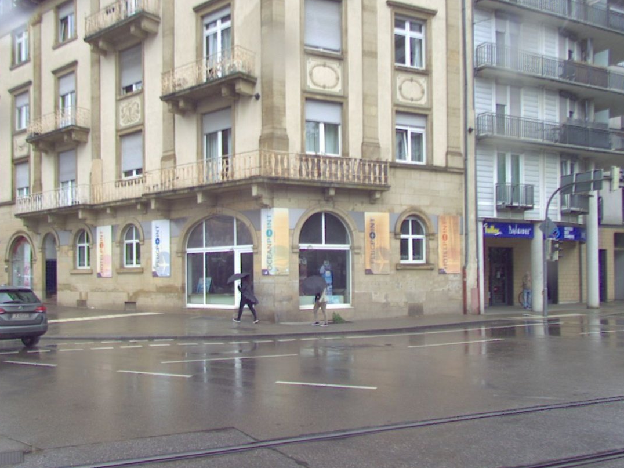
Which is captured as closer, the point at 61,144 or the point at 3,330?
the point at 3,330

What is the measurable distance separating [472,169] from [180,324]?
42.8 ft

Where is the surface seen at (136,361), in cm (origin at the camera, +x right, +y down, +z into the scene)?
(-727, 512, 2316)

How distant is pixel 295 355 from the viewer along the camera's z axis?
63.5ft

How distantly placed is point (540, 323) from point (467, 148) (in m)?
8.45

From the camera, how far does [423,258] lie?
26.0 metres

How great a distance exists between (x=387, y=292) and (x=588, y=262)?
40.4ft

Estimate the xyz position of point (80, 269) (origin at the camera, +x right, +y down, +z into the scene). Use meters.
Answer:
(-10.92, 1.61, 26.27)

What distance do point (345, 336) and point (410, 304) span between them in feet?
16.1

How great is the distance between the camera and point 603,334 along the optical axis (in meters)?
28.3

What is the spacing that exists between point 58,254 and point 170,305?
8438 mm

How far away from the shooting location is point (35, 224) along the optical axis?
28.0m

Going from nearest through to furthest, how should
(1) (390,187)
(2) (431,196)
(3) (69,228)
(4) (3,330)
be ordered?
(4) (3,330)
(1) (390,187)
(2) (431,196)
(3) (69,228)

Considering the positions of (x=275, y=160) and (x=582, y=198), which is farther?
(x=582, y=198)

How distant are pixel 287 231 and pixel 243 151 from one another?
329 cm

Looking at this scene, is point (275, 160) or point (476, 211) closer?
point (275, 160)

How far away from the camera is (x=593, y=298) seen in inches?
1116

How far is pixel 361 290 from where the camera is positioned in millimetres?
20994

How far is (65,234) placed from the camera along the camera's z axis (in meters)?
26.6

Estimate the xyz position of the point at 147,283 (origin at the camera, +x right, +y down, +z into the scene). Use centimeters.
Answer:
(-676, 199, 2305)

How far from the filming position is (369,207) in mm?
21378

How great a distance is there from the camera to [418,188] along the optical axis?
22624mm

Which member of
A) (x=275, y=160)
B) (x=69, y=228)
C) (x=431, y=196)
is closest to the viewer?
(x=275, y=160)
